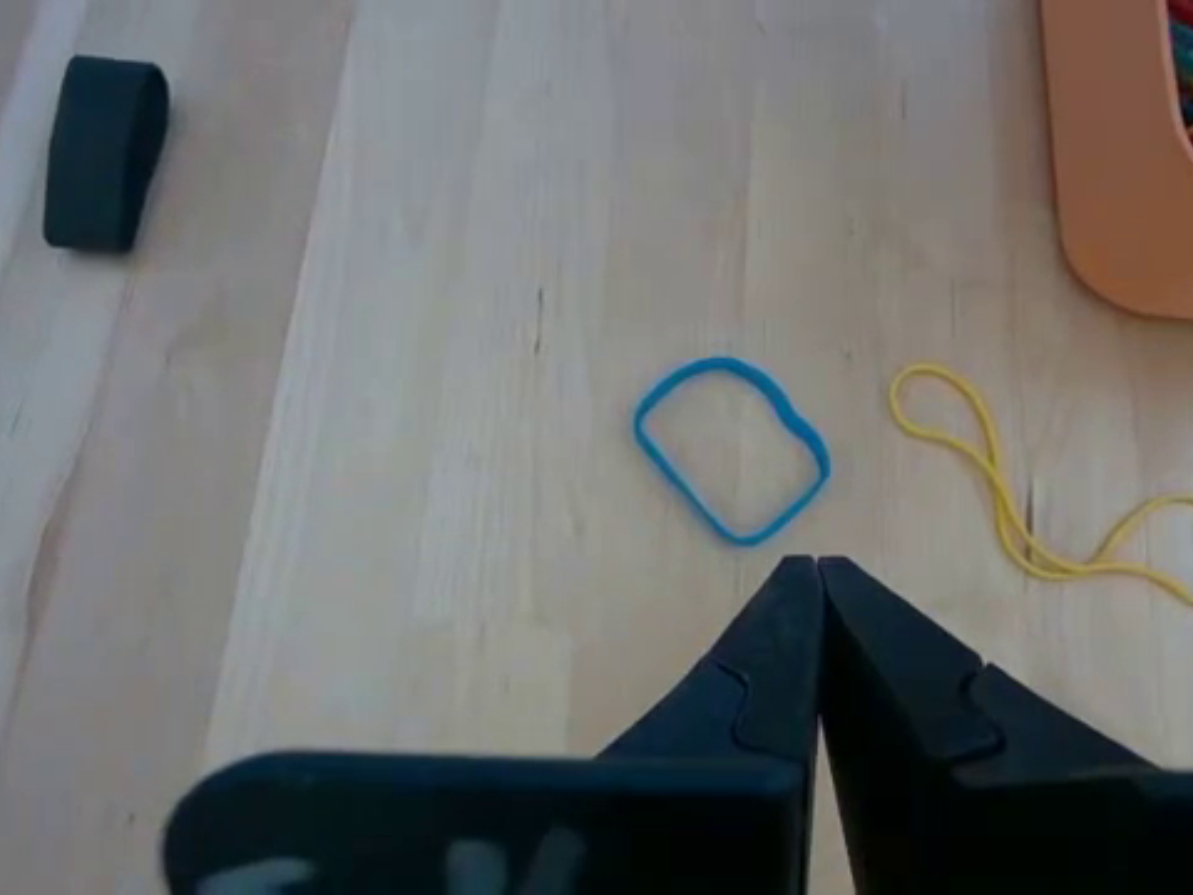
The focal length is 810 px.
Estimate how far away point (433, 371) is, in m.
0.243
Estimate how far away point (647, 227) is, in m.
0.268
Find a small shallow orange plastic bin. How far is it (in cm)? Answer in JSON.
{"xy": [1184, 252], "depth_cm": 24.1}
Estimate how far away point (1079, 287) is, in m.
0.290
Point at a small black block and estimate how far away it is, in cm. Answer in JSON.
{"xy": [110, 120], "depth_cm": 23.0}
